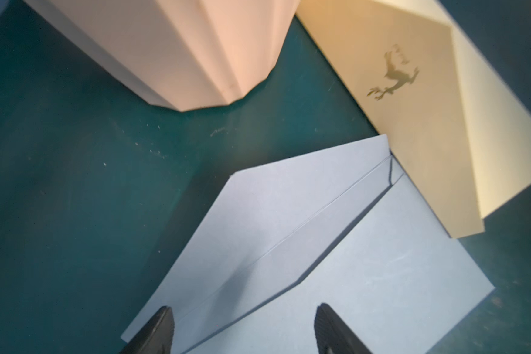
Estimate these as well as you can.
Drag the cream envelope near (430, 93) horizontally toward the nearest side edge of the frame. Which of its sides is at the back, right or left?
left
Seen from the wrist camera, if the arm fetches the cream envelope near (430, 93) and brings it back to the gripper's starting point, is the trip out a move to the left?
no
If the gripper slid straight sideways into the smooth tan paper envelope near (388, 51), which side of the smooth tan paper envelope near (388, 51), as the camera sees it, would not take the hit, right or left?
right
